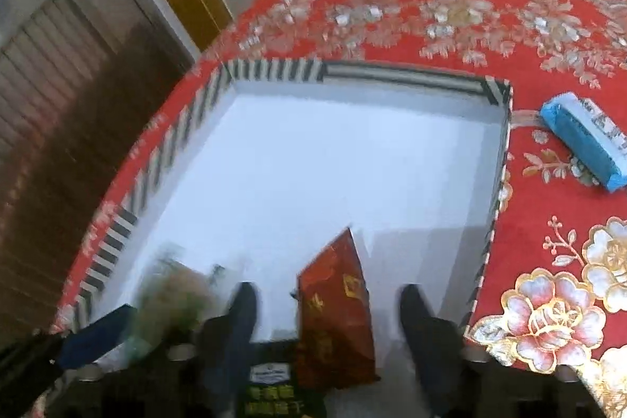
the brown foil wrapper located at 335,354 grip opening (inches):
1.1
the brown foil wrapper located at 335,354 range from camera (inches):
4.7
